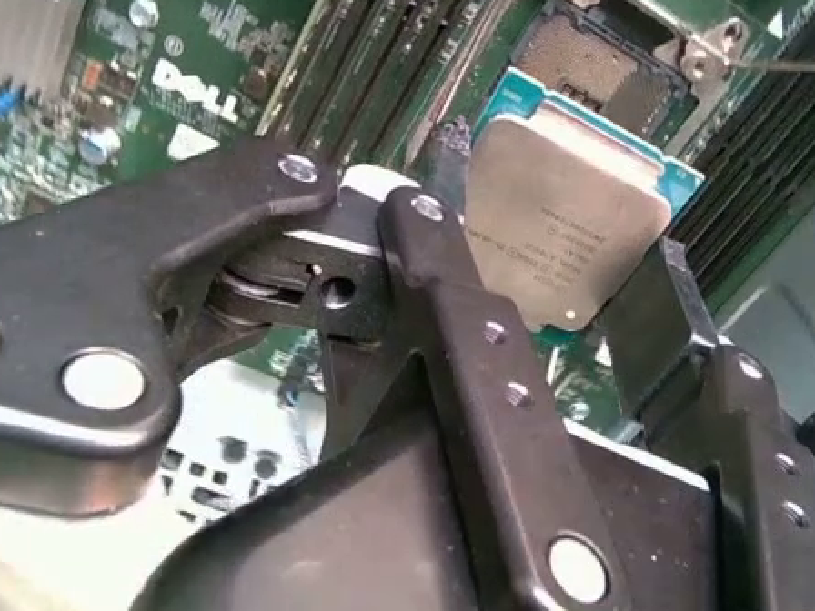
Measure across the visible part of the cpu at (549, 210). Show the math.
Physical size ≈ 4.2 cm
Endpoints: (470, 163), (639, 264)
Size in the image = √((639 - 470)² + (264 - 163)²) = 197 px
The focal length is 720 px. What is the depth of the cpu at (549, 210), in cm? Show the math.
Distance from the camera = focal length · physical size / size in the image = 720 · 4.2 / 197 = 15.4 cm
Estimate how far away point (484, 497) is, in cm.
6.5
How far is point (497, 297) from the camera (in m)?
0.093
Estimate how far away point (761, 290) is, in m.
0.254
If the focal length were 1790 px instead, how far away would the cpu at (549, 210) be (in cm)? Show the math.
Distance from the camera = focal length · physical size / size in the image = 1790 · 4.2 / 197 = 38.2 cm
